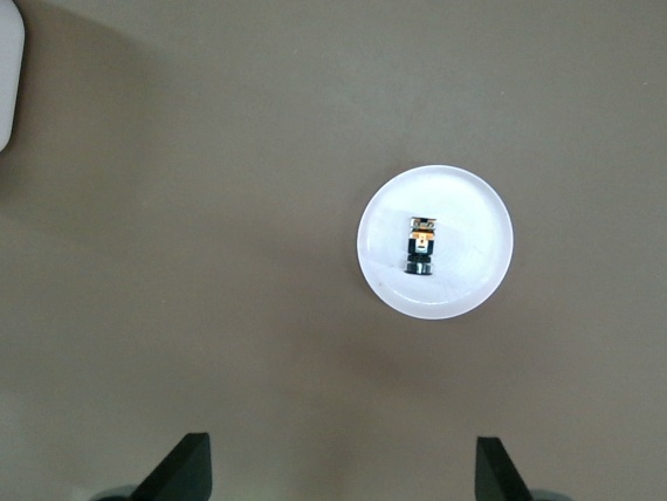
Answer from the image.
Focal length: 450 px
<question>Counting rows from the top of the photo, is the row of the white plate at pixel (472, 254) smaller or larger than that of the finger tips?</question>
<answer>smaller</answer>
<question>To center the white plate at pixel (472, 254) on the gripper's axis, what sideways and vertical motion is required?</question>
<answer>right 0.130 metres; up 0.049 metres</answer>
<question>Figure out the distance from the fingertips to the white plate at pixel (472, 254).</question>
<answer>0.418 metres</answer>
